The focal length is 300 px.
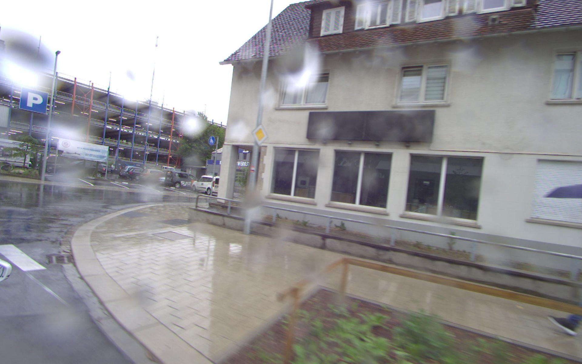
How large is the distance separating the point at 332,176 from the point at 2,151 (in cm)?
2265

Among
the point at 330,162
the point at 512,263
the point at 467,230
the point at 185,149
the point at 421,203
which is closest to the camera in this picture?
the point at 512,263

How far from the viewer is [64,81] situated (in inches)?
1999

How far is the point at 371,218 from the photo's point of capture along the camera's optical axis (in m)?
10.6

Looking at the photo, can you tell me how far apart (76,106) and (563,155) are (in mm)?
66902

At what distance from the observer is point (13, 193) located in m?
21.1

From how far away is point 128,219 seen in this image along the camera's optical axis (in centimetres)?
874

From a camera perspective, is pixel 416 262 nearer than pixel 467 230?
Yes

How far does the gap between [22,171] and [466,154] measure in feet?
82.6

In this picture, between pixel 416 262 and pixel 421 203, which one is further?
pixel 421 203

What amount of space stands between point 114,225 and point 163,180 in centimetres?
2748

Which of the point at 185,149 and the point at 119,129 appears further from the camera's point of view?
the point at 185,149

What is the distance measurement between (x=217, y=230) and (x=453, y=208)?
731 cm

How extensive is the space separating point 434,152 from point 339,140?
329 cm

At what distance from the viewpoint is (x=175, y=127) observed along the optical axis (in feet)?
218

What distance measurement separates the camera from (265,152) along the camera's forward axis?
12.7 meters

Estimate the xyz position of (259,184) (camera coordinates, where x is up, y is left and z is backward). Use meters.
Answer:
(0.24, 1.41, -12.75)

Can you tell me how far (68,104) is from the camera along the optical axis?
52.2 meters

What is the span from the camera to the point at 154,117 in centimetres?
6288

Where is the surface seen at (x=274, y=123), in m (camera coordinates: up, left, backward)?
(2.70, 0.75, -12.57)

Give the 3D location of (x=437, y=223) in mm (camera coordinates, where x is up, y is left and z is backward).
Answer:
(-1022, -4650, -9597)

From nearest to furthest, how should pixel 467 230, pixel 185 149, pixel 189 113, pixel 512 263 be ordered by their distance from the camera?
pixel 512 263 → pixel 467 230 → pixel 185 149 → pixel 189 113

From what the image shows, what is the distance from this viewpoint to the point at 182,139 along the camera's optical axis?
216 feet
